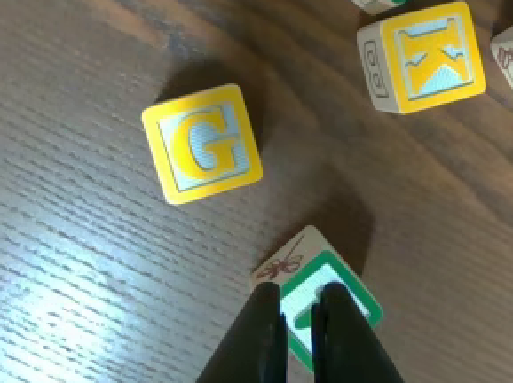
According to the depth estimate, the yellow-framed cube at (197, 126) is 7in from the camera.
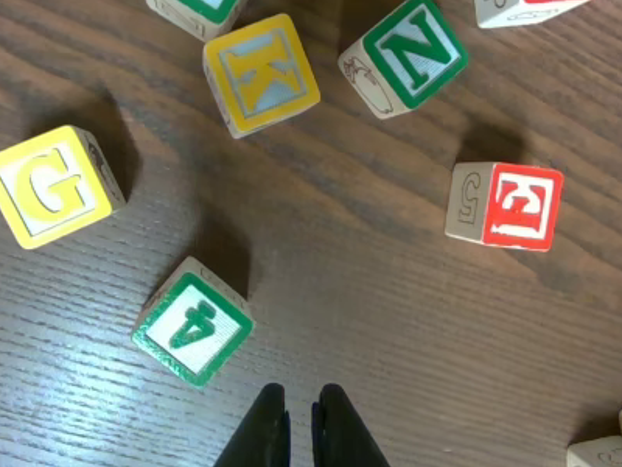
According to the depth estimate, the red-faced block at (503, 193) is 7in from the camera.
